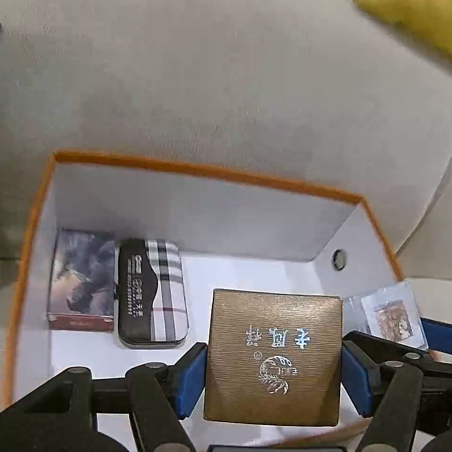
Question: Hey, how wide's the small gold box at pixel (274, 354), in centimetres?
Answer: 5.0 cm.

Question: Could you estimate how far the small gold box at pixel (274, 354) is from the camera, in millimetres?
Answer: 129 mm.

